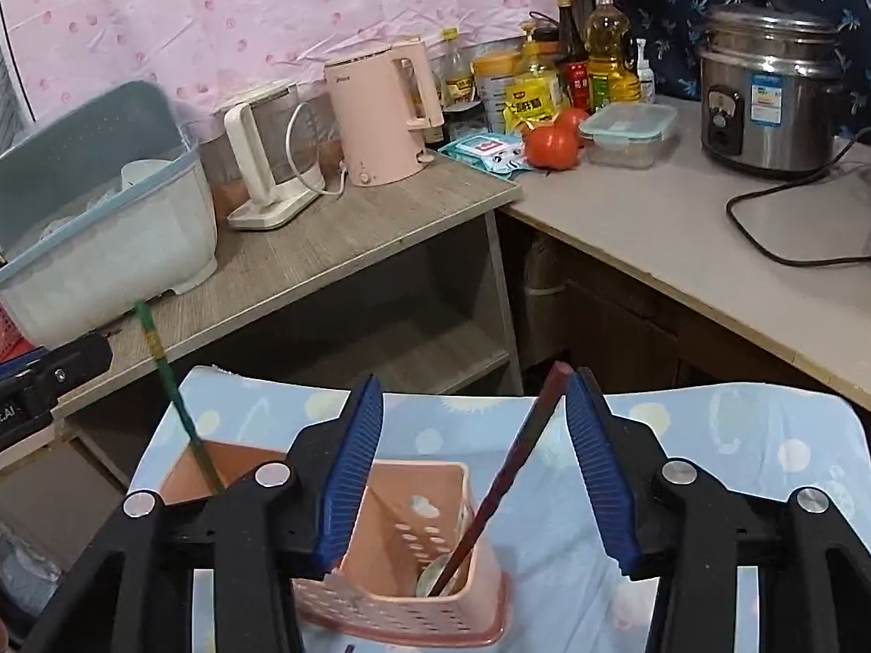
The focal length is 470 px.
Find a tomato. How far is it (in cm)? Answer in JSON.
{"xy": [552, 146], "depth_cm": 76.5}
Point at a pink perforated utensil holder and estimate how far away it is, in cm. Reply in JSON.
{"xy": [414, 513], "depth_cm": 24.4}
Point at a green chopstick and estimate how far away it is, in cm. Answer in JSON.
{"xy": [169, 382], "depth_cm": 24.3}
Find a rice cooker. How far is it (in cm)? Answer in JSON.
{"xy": [772, 71], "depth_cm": 53.1}
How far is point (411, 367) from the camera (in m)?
0.92
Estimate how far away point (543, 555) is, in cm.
28.9
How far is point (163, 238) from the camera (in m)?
0.54
